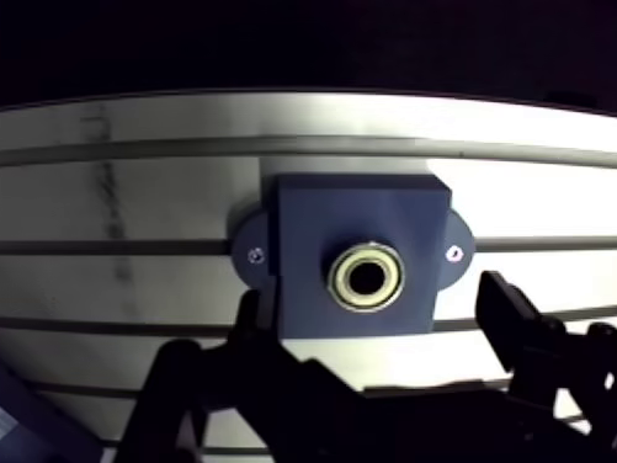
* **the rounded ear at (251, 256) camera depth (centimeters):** 22.0
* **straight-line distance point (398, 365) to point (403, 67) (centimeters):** 16.5
